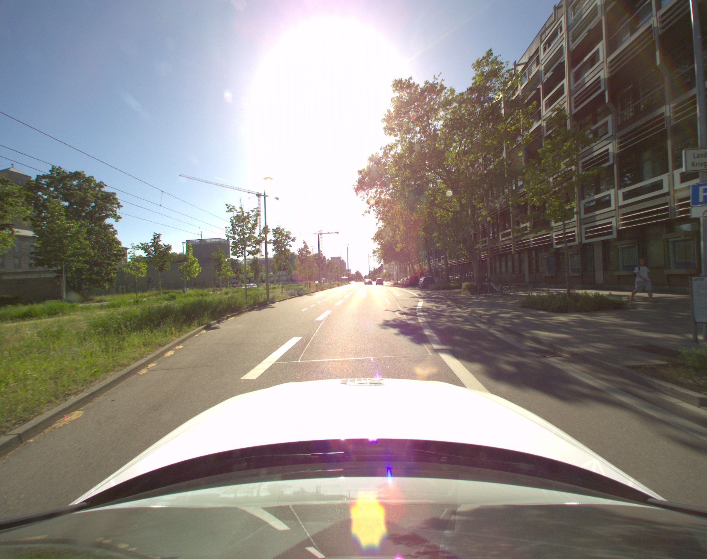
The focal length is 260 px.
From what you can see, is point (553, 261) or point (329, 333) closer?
point (329, 333)

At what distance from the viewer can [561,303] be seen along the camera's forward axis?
9.72m

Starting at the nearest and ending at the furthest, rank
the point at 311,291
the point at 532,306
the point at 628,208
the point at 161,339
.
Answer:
the point at 161,339, the point at 532,306, the point at 628,208, the point at 311,291

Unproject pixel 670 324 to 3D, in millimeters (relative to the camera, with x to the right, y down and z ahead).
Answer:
(7661, 1115, 6491)

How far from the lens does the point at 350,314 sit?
11470 mm

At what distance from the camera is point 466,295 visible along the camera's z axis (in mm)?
19093

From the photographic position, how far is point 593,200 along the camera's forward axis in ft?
52.2

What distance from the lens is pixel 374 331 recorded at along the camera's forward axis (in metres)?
7.57

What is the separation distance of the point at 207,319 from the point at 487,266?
100 feet

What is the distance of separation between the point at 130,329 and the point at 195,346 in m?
2.54

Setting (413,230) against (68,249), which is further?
(413,230)

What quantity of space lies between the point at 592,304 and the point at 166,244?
96.0ft

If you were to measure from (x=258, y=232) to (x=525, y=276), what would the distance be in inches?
914

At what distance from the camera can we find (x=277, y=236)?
2251cm

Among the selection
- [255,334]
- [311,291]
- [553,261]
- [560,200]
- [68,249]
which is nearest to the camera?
[255,334]

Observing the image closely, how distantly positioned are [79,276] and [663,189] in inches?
2025

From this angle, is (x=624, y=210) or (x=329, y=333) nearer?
(x=329, y=333)

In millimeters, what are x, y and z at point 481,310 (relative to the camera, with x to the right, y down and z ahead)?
(5203, 1364, 11184)

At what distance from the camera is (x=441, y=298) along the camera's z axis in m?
18.2

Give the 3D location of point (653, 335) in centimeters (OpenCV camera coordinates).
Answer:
(626, 121, 563)

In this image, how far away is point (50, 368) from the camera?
13.8ft

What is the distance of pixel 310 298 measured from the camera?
20870mm

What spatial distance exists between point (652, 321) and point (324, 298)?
1671 centimetres
